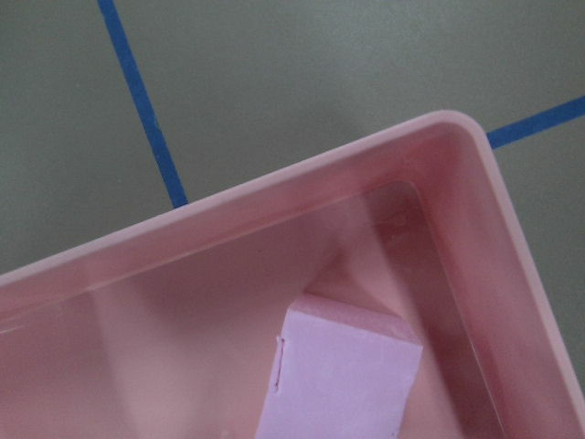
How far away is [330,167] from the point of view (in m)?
0.152

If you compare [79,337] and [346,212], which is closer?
[346,212]

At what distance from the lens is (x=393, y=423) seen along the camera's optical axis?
0.559ft

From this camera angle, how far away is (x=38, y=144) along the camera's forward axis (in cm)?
27.6

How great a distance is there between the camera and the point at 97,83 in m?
0.271

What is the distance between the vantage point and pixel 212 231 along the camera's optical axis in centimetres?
22.3

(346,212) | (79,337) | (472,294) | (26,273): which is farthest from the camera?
(79,337)

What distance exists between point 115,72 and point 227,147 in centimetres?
8.9

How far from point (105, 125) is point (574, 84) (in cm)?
27.9

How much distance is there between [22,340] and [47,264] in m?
0.157

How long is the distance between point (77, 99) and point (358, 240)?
20.1 cm

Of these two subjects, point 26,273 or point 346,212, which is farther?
point 346,212

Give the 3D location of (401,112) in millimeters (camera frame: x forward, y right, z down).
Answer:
(245, 63, -61)

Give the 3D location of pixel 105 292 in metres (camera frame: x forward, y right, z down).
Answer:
(0.267, -0.118, 0.047)

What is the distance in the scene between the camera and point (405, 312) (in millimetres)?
241

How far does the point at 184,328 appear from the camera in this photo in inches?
10.19

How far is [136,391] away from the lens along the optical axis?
0.262m

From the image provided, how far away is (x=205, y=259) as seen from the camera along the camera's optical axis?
25.8 cm

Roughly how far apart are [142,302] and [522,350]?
0.208 metres

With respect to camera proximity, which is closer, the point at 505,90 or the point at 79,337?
the point at 505,90

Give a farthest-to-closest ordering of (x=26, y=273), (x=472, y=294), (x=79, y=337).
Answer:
(x=79, y=337) > (x=472, y=294) > (x=26, y=273)

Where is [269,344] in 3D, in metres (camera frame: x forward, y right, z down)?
(0.251, -0.014, 0.075)

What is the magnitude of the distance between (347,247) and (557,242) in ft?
0.378
